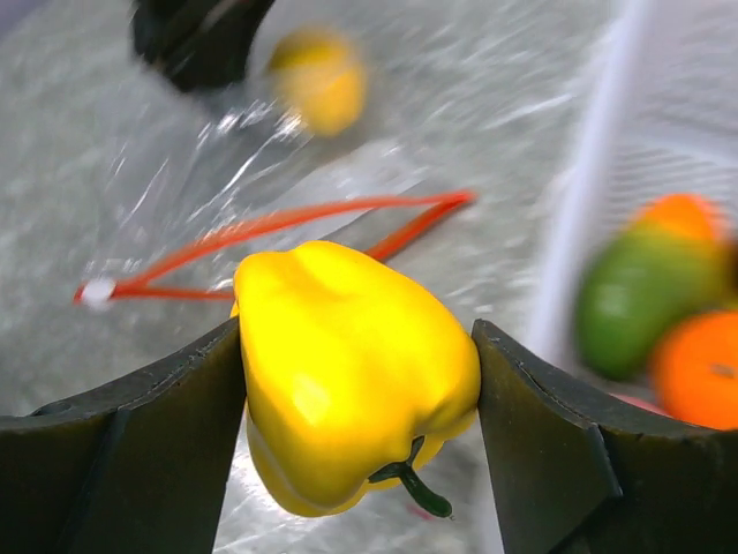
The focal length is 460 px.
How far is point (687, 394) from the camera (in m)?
0.21
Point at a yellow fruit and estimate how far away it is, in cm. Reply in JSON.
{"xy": [316, 69], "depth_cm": 31.2}
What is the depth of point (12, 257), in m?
0.34
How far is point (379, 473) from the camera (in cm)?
11.2
